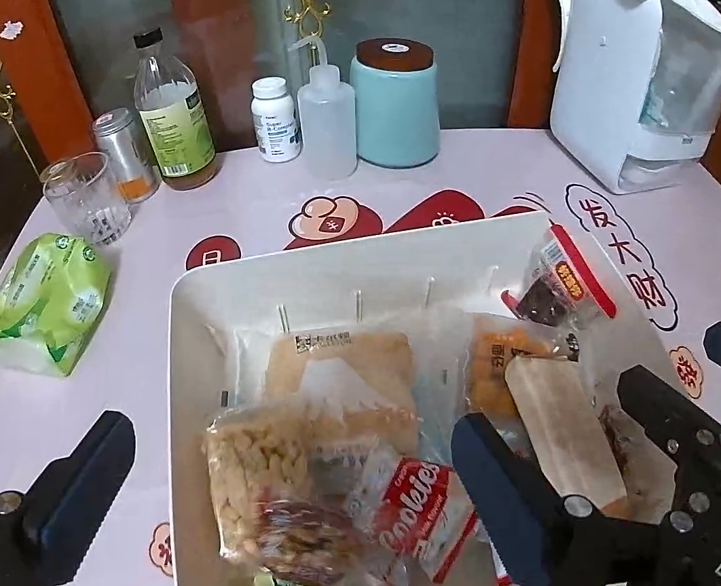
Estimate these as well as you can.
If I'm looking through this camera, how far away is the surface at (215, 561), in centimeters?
Around 18.1 cm
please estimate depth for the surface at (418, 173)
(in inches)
Around 18.6 in
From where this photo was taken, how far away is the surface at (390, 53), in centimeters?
Around 39.5 cm
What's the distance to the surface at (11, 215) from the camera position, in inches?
Around 20.9 in
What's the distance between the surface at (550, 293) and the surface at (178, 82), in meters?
Around 0.409 m
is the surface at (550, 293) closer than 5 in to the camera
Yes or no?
No
